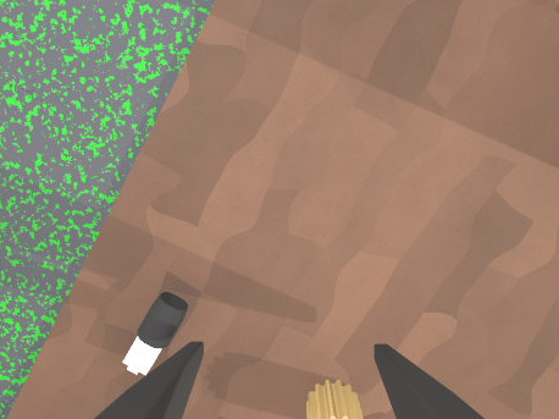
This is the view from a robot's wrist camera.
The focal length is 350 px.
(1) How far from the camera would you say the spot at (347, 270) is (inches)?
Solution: 6.0 in
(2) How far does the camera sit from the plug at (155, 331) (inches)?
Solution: 5.8 in
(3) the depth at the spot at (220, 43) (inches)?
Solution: 5.6 in
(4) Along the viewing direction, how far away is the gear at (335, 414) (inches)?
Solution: 5.5 in
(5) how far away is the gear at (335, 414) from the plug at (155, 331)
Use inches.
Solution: 3.2 in
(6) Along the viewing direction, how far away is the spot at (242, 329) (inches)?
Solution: 6.3 in
